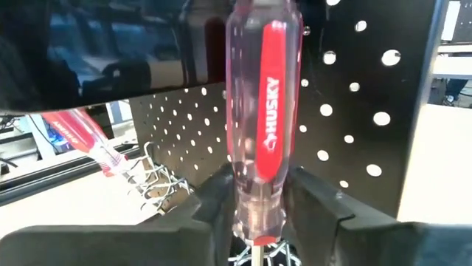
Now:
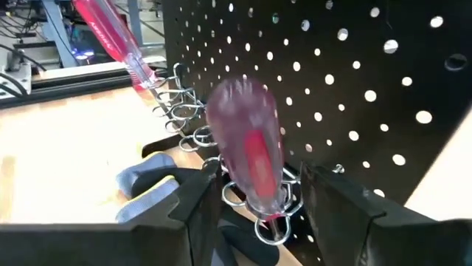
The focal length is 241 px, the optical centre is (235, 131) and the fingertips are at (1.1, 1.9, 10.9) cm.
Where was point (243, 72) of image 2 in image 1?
[208, 144]
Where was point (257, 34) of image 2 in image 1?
[213, 110]
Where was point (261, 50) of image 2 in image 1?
[219, 124]
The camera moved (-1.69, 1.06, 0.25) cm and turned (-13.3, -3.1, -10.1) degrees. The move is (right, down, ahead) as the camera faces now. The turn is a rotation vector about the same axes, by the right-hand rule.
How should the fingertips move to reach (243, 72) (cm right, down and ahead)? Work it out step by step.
Match in image 1: (208, 144)
Lens distortion: small
With the camera's turn undone = (208, 144) rotated by (13.3, 3.1, 10.1) degrees = (224, 84)
Disparity in x = 224 - 243 = -19 px
Pixels from centre = 224 - 235 = -11 px
Depth = (focal length * move right - pixels from centre * move ahead) / disparity = (241 * (-1.69) - (-11) * 0.25) / (-19) = (-407.29 - (-2.75)) / (-19) = -404.54 / (-19) = 21.3 cm
Right of the camera = (x - centre x) * depth / focal length = (243 - 235) * 21.3 / 241 = 0.7 cm
Down from the camera = (y - centre y) * depth / focal length = (72 - 131) * 21.3 / 241 = -5.2 cm
Offset = (right, down, depth) - fingertips = (0.7, -5.2, 21.3) - (1.1, 1.9, 10.9) = (-0.4, -7.1, 10.4) cm
Between the fingers? no
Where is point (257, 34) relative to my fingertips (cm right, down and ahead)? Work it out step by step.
Match in image 1: (213, 110)
Lens distortion: small
With the camera's turn undone = (213, 110) rotated by (13.3, 3.1, 10.1) degrees = (235, 49)
Disparity in x = 235 - 257 = -22 px
Pixels from centre = 235 - 235 = 0 px
Depth = (focal length * move right - pixels from centre * move ahead) / disparity = (241 * (-1.69) - 0 * 0.25) / (-22) = (-407.29 - 0) / (-22) = -407.29 / (-22) = 18.5 cm
Right of the camera = (x - centre x) * depth / focal length = (257 - 235) * 18.5 / 241 = 1.7 cm
Down from the camera = (y - centre y) * depth / focal length = (34 - 131) * 18.5 / 241 = -7.4 cm
Offset = (right, down, depth) - fingertips = (1.7, -7.4, 18.5) - (1.1, 1.9, 10.9) = (0.6, -9.3, 7.6) cm
Between the fingers? no
